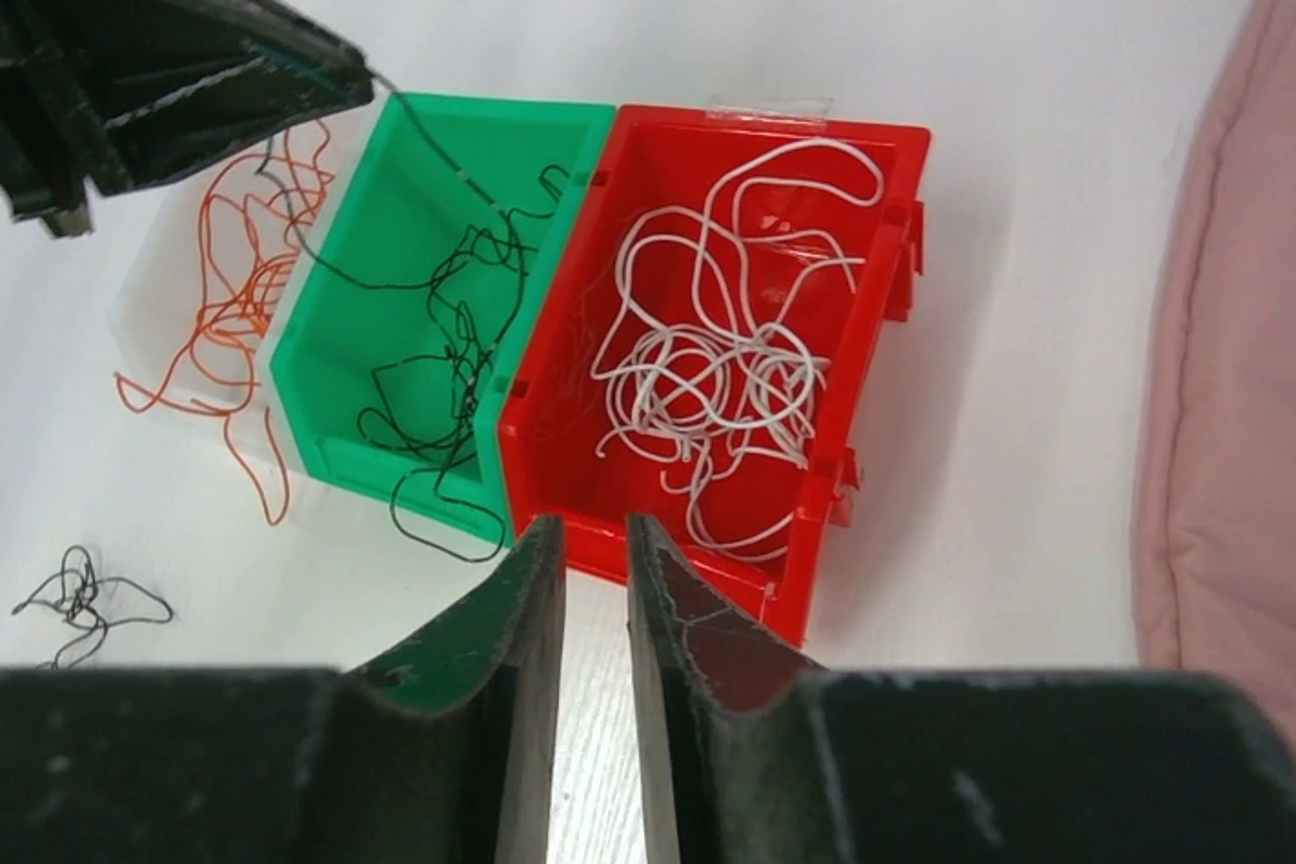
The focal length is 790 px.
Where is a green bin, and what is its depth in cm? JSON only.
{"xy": [310, 346], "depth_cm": 34.6}
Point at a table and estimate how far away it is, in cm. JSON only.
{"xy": [1014, 219], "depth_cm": 32.1}
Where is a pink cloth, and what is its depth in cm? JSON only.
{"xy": [1273, 362], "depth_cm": 25.8}
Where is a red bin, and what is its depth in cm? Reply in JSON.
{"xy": [779, 128], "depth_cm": 28.2}
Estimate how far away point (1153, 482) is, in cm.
26.8
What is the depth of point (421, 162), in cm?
37.3
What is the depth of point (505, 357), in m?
0.298
